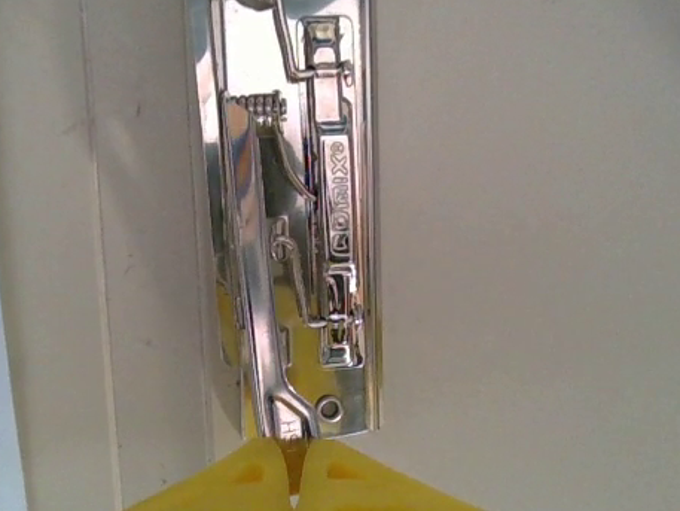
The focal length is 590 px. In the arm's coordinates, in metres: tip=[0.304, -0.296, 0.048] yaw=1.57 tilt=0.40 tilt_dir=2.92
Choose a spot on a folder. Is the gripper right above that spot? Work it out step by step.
Folder: pixel (555, 274)
Where the gripper would land: (290, 439)
Offset right in the image: about 0.058 m
Offset up in the image: about 0.028 m
Image right, in the arm's axes = (cos(yaw), sin(yaw)) = (cos(1.57), sin(1.57)) = (0.001, 1.000)
Image up, in the arm's axes = (-sin(yaw), cos(yaw)) = (-1.000, 0.001)
Move = offset right * image right + offset up * image up = 0.058 * (0.001, 1.000) + 0.028 * (-1.000, 0.001) = (-0.028, 0.058) m
Target = tip + move = (0.304, -0.296) + (-0.028, 0.058) = (0.276, -0.238) m
Length of the move = sqrt((-0.028)^2 + 0.058^2) = 0.064 m
Lined up (within 0.02 m)? 0.064 >= 0.02, so no
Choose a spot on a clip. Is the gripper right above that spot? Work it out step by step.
Clip: pixel (310, 185)
Where the gripper would land: (290, 439)
Offset right in the image: about 0.005 m
Offset up in the image: about 0.047 m
Image right, in the arm's axes = (cos(yaw), sin(yaw)) = (cos(1.57), sin(1.57)) = (0.001, 1.000)
Image up, in the arm's axes = (-sin(yaw), cos(yaw)) = (-1.000, 0.001)
Move = offset right * image right + offset up * image up = 0.005 * (0.001, 1.000) + 0.047 * (-1.000, 0.001) = (-0.047, 0.005) m
Target = tip + move = (0.304, -0.296) + (-0.047, 0.005) = (0.257, -0.291) m
Length of the move = sqrt((-0.047)^2 + 0.005^2) = 0.047 m
Lined up (within 0.02 m)? 0.047 >= 0.02, so no
